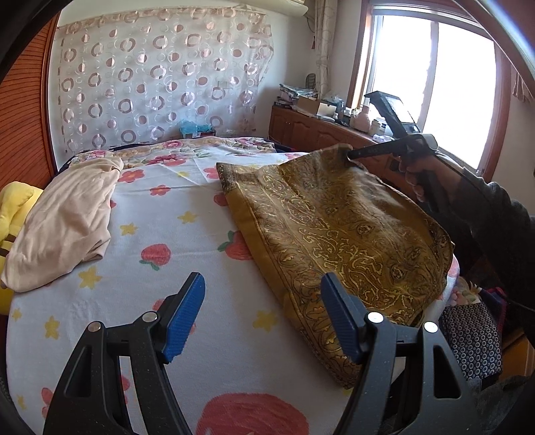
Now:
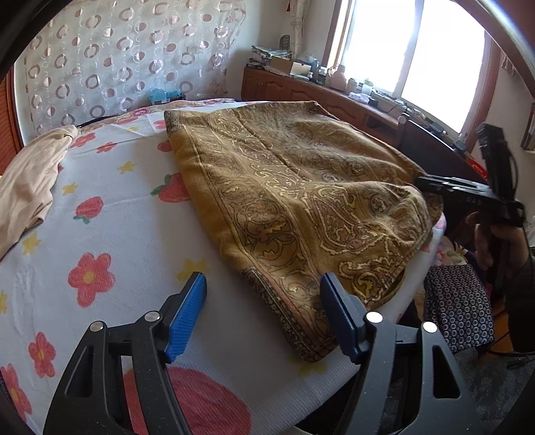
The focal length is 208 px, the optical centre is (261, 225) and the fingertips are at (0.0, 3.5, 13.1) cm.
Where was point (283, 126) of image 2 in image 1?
[322, 184]
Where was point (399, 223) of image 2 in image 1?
[412, 285]
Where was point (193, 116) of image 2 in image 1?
[245, 172]
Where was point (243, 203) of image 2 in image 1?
[298, 271]
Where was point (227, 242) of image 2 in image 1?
[287, 305]
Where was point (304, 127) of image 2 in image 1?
[340, 185]
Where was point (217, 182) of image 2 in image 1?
[275, 250]
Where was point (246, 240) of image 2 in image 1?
[300, 301]
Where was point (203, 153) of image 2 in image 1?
[260, 218]
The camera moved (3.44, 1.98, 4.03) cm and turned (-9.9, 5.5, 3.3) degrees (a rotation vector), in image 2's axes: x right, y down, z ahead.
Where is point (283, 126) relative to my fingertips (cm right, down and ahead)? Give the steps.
Match in image 1: (322, 184)
Lens distortion: too large to triangulate
Depth ≈ 28.7 cm
Right of the camera ≈ 3.3 cm
Down from the camera ≈ -14.8 cm
Offset = (right, down, depth) - fingertips = (3.3, -14.8, 28.7) - (0.0, 3.5, 13.1) = (3.3, -18.3, 15.6) cm
Between the fingers? no
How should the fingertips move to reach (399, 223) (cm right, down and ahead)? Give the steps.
Match in image 1: (412, 285)
Lens distortion: too large to triangulate
Depth ≈ 16.0 cm
Right of the camera ≈ 12.6 cm
Down from the camera ≈ -0.1 cm
Offset = (right, down, depth) - fingertips = (12.6, -0.1, 16.0) - (0.0, 3.5, 13.1) = (12.6, -3.6, 2.9) cm
Between the fingers? no
